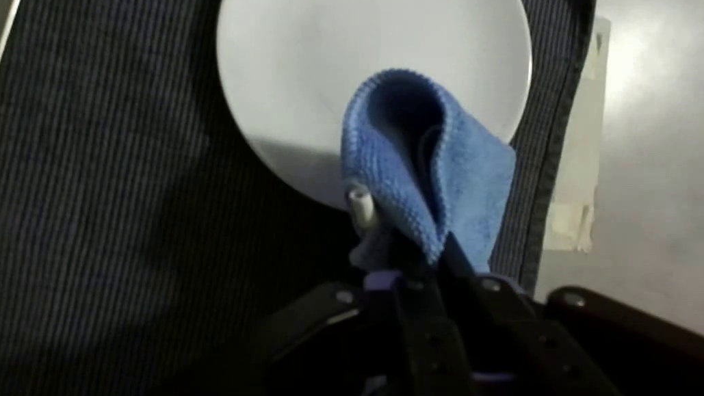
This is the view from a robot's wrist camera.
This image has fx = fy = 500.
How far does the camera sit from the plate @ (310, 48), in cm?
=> 21.4 cm
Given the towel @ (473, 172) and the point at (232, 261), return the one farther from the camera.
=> the point at (232, 261)
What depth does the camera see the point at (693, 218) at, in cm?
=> 26.8 cm
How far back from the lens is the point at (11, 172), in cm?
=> 19.4 cm
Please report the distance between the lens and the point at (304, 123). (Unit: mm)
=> 211 mm
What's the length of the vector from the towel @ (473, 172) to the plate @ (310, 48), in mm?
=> 95 mm
